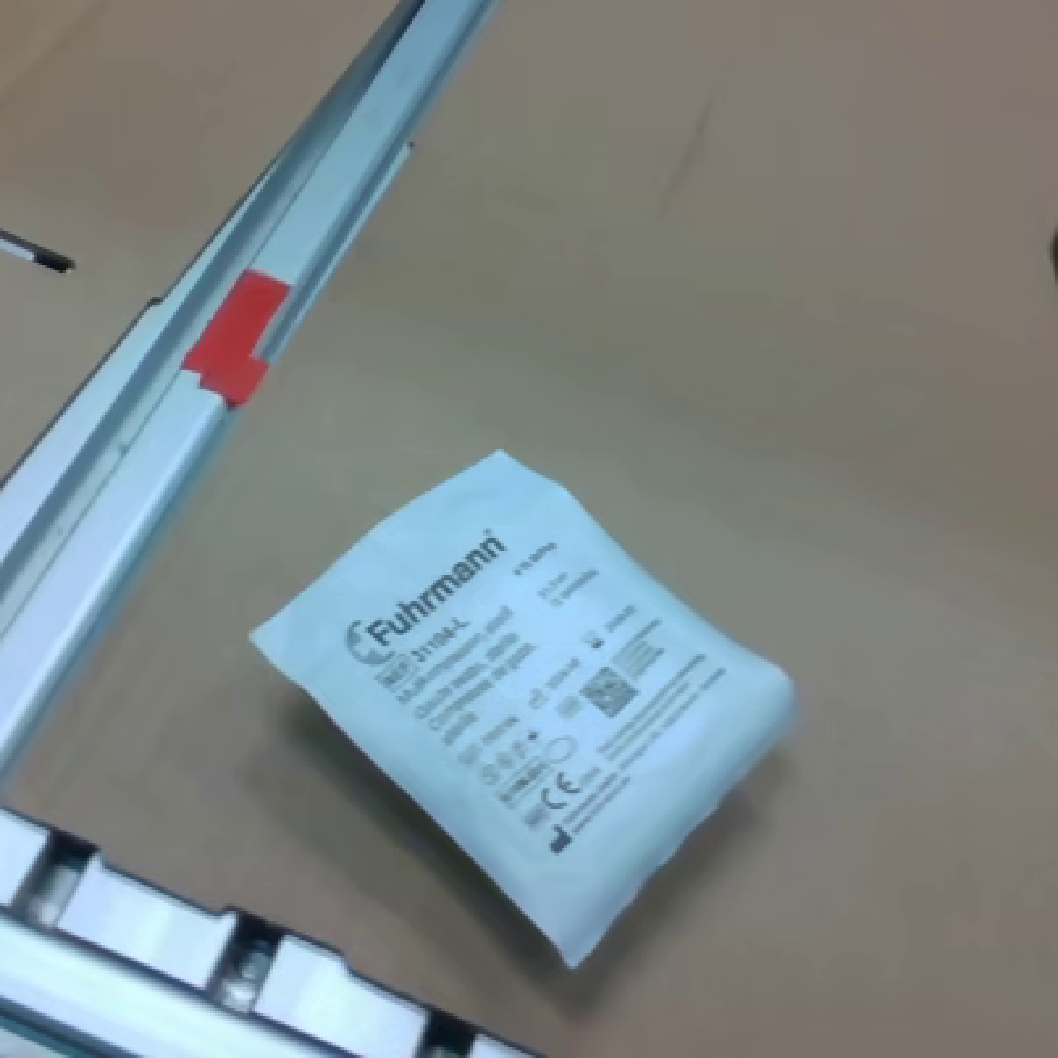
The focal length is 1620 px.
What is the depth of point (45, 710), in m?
0.332
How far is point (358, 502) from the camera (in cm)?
37.2
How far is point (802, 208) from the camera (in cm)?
45.8
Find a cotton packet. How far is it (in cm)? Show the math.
Location: (526, 686)
Edges: (384, 520), (690, 834)
Apparent size = sqrt((690 - 384)**2 + (834 - 520)**2) = 438 px
Real size ~ 8.6 cm
Distance = focal length * real size / apparent size = 1620 * 8.6 / 438 = 31.8 cm
